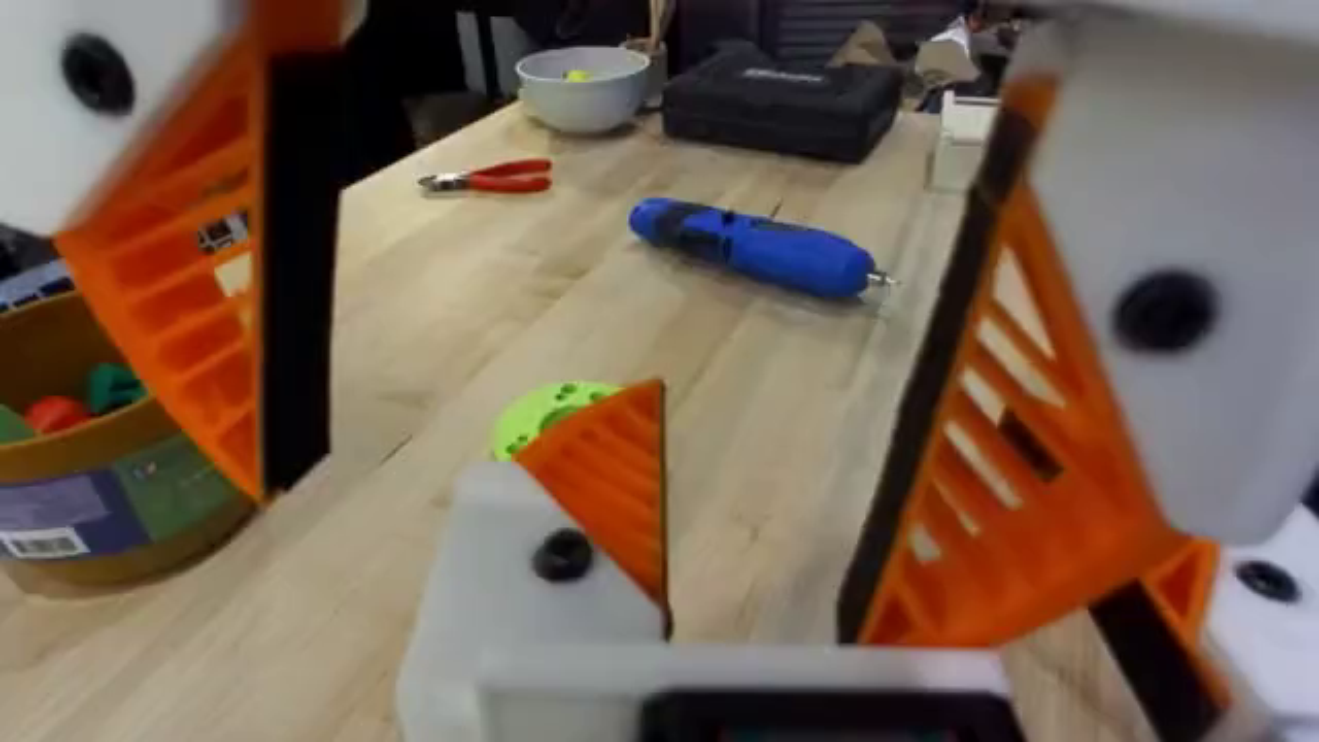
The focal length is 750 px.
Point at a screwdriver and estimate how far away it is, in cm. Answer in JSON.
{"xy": [794, 256], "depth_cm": 54.2}
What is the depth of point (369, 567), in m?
0.366
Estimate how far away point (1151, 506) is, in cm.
11.8
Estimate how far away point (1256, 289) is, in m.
0.097
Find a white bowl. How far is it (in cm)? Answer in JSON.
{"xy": [584, 106], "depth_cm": 82.0}
